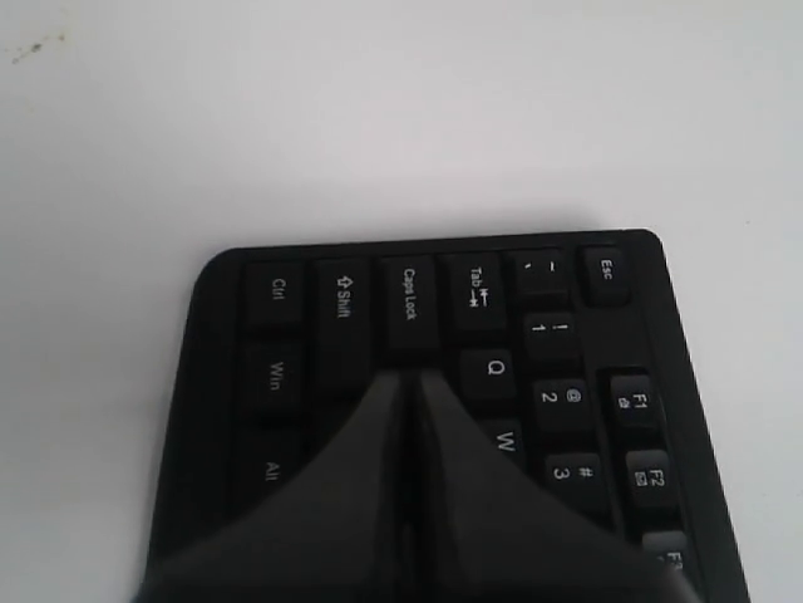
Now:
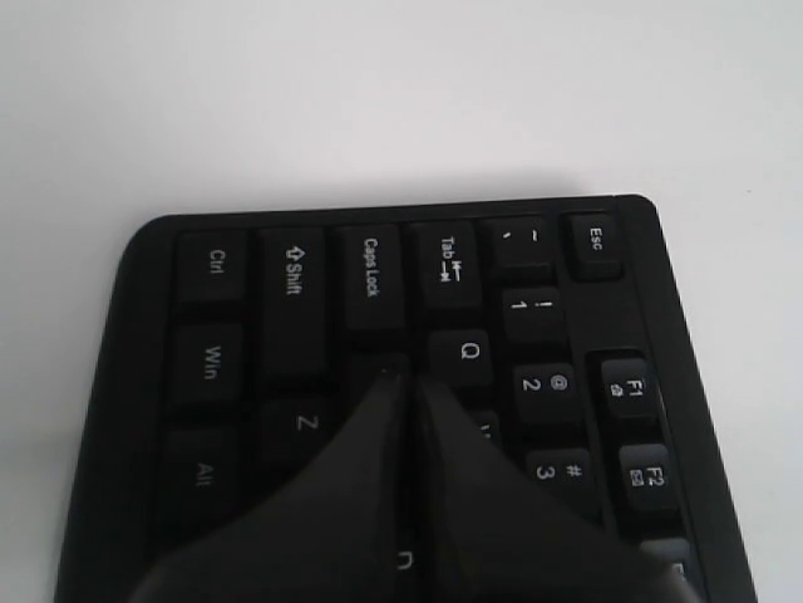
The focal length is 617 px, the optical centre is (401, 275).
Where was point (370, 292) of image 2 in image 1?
[409, 315]
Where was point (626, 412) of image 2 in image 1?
[632, 422]
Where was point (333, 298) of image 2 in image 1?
[377, 321]
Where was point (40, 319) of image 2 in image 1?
[127, 337]
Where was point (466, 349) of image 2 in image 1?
[492, 366]
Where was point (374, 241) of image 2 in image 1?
[412, 271]
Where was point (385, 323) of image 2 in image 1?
[423, 343]
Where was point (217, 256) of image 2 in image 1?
[278, 284]
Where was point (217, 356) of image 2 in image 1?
[280, 370]
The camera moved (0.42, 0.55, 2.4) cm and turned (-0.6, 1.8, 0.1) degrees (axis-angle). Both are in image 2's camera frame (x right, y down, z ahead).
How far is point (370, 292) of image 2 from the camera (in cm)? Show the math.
Same point in image 1: (409, 315)
Lens distortion: small
Corrected for the turn = (409, 315) rotated by (0.6, -1.8, -0.1) degrees = (390, 309)
Disparity in x = 390 - 370 = 20 px
Pixels from centre = 390 - 401 = -11 px
Depth = (focal length · move right - pixels from centre · move ahead) / disparity = (617 · 0.42 - (-11) · 2.4) / 20 = (259.14 - (-26.4)) / 20 = 285.54 / 20 = 14.3 cm
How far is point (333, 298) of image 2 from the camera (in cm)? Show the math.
Same point in image 1: (377, 321)
Lens distortion: small
Corrected for the turn = (377, 321) rotated by (0.6, -1.8, -0.1) degrees = (358, 315)
Disparity in x = 358 - 333 = 25 px
Pixels from centre = 358 - 401 = -43 px
Depth = (focal length · move right - pixels from centre · move ahead) / disparity = (617 · 0.42 - (-43) · 2.4) / 25 = (259.14 - (-103.2)) / 25 = 362.34 / 25 = 14.5 cm
